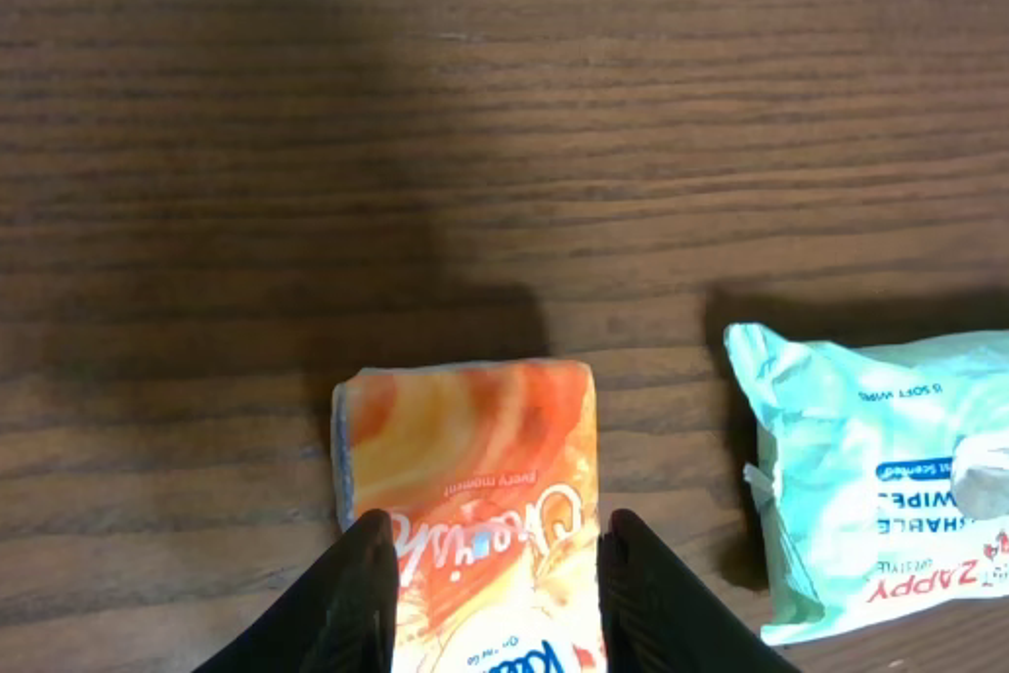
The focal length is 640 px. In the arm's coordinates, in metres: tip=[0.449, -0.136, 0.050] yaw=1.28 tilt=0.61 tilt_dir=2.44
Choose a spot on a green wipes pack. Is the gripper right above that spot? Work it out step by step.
Green wipes pack: pixel (931, 478)
Going straight down, the gripper lands at: (449, 512)
Offset right in the image ≈ 0.112 m
Offset up in the image ≈ 0.003 m
Image right, in the arm's axes = (cos(yaw), sin(yaw)) = (cos(1.28), sin(1.28)) = (0.287, 0.958)
Image up, in the arm's axes = (-sin(yaw), cos(yaw)) = (-0.958, 0.287)
Move = offset right × image right + offset up × image up = 0.112 × (0.287, 0.958) + 0.003 × (-0.958, 0.287) = (0.029, 0.108) m
Goal = tip + move = (0.449, -0.136) + (0.029, 0.108) = (0.478, -0.028) m
Length of the move = √(0.029² + 0.108²) = 0.112 m
Lined up (within 0.02 m)? 0.112 ≥ 0.02, so no
